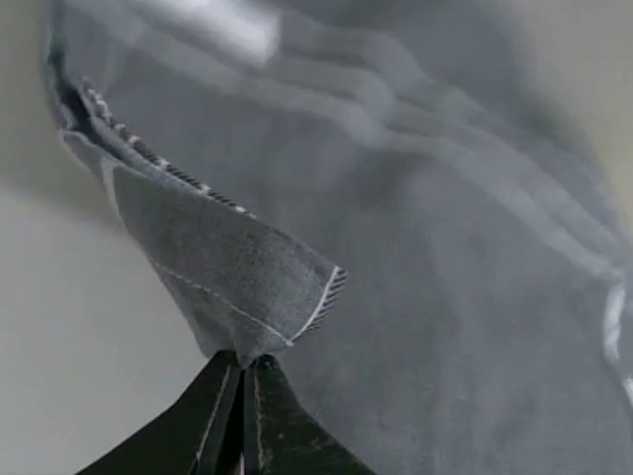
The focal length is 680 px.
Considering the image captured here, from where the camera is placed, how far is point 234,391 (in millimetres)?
125

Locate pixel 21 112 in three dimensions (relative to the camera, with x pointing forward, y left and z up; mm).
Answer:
(355, 158, 67)

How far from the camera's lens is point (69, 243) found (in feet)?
1.166

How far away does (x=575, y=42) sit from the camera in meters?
0.525

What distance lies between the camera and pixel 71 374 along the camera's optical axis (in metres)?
0.341

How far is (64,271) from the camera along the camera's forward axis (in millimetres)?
350

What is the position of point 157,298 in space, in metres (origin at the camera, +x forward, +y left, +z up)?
(0.392, 0.094, -0.036)

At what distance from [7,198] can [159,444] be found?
0.950 feet

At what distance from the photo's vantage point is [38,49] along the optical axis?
371mm

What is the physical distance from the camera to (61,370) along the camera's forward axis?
33.7 cm

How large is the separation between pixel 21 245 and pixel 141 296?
7.6cm

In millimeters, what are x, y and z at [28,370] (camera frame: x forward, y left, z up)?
(324, 145, -67)

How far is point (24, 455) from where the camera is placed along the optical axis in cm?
31.4

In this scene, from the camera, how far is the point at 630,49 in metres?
0.525
